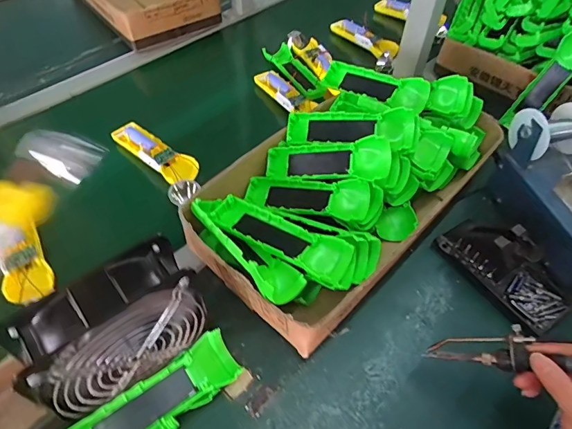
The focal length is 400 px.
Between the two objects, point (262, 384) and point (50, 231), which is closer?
point (262, 384)

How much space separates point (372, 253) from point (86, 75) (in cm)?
64.3

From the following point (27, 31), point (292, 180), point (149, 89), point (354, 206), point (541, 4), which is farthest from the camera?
point (27, 31)

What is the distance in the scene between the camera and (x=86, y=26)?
1.012m

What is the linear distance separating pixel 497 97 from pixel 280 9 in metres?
0.610

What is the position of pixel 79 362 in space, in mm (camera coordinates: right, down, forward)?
(-159, 114, 308)

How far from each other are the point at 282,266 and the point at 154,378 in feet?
0.538

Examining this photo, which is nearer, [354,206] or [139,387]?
[139,387]

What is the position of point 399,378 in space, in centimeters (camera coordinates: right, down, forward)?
(12.2, 17.8, 43.1)

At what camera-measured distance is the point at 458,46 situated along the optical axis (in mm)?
691

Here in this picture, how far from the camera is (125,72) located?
2.618 feet

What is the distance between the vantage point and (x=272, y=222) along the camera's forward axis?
455 mm

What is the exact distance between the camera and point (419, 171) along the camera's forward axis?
50.5cm

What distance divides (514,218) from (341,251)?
298 mm

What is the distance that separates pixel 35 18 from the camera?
38.91 inches

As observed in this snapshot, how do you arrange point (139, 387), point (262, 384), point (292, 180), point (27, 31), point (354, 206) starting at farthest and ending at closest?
1. point (27, 31)
2. point (292, 180)
3. point (354, 206)
4. point (262, 384)
5. point (139, 387)

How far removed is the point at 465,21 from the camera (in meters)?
0.701

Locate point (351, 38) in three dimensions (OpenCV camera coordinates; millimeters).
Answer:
(137, -368, 834)

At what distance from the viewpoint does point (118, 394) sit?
36.3 centimetres

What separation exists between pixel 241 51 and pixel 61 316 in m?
0.809

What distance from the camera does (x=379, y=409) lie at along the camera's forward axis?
16.14 inches

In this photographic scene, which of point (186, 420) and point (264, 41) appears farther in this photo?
point (264, 41)

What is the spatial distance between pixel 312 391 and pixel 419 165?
0.302 metres
